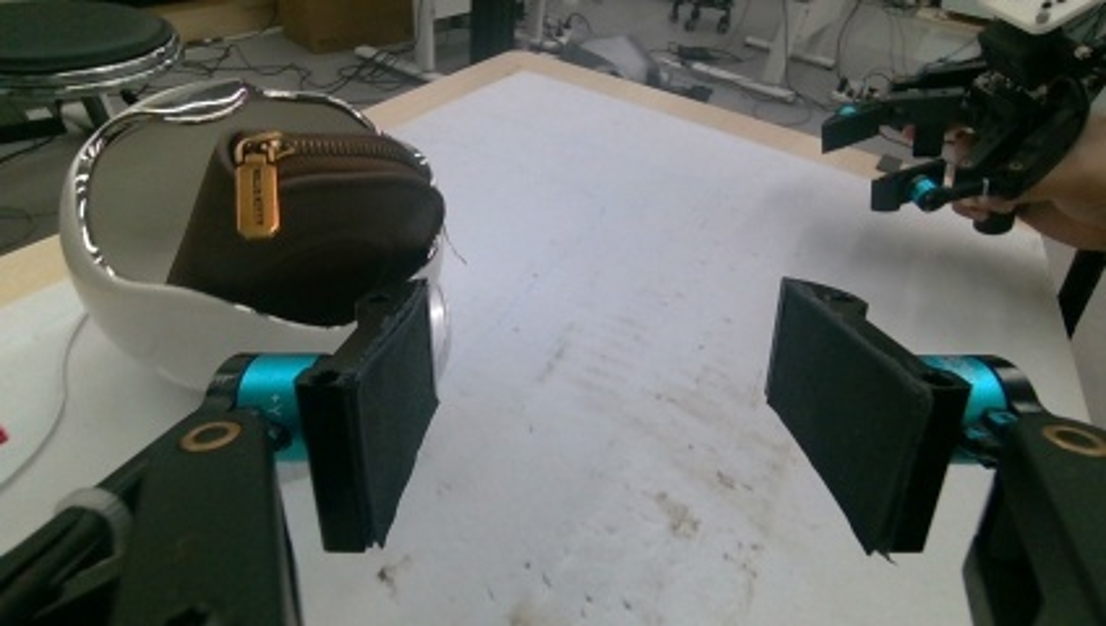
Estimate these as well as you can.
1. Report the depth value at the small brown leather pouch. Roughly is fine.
Around 18 cm
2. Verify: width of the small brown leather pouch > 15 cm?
No
